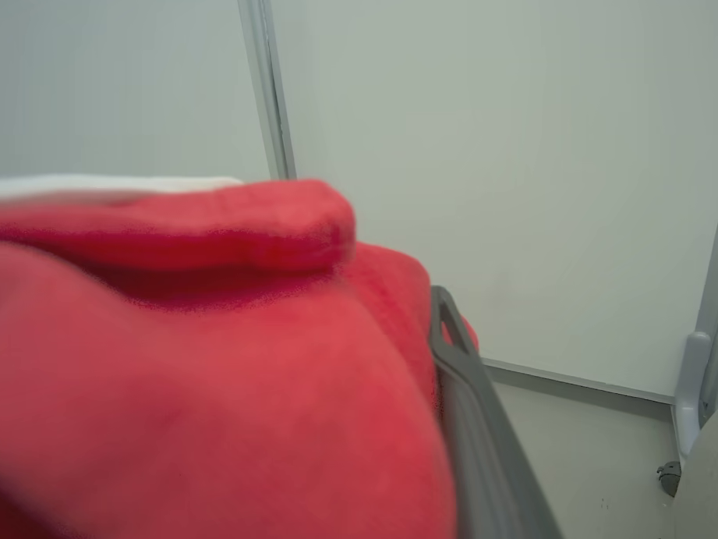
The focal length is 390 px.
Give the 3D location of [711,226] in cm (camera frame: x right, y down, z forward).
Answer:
(61.4, -7.5, 58.9)

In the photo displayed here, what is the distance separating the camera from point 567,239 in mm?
734

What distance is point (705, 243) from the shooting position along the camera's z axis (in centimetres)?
60.1

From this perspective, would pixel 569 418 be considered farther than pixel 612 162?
Yes

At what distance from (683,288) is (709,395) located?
0.22 metres

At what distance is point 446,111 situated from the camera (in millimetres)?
790

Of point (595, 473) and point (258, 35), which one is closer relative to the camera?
point (595, 473)

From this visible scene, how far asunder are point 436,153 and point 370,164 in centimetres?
17.6

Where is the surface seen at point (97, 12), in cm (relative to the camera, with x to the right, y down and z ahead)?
(-57.8, -57.0, 87.6)

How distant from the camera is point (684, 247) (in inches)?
24.47

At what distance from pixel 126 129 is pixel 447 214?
0.79 m

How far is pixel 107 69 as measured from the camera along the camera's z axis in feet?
3.02

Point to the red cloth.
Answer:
[204, 359]

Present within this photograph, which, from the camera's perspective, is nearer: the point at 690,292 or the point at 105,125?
the point at 690,292

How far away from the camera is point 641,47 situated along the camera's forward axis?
22.42 inches

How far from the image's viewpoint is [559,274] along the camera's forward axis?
0.77 meters

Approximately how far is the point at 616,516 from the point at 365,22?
1.07 metres

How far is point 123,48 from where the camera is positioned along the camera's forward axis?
0.90 meters
